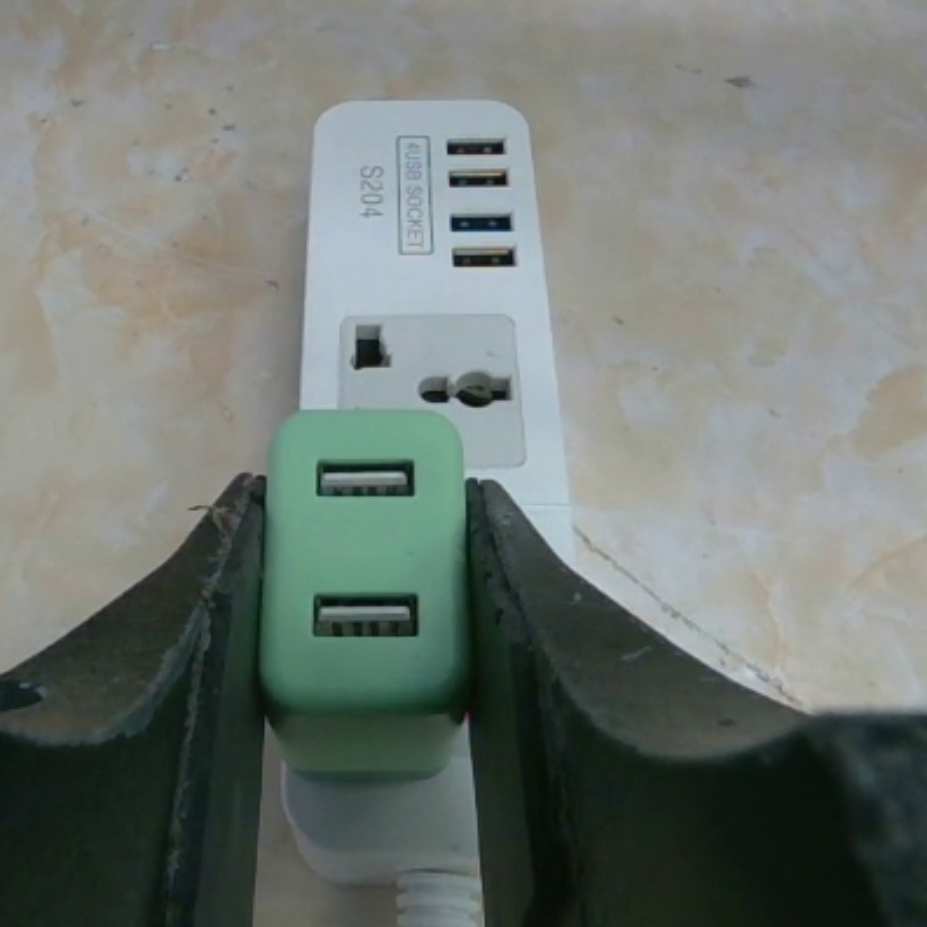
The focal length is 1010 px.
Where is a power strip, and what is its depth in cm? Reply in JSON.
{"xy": [424, 258], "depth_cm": 20.7}
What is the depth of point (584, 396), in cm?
22.6
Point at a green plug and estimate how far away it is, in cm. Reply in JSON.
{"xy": [364, 633], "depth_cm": 11.9}
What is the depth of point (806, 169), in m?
0.26
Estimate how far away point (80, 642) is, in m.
0.09
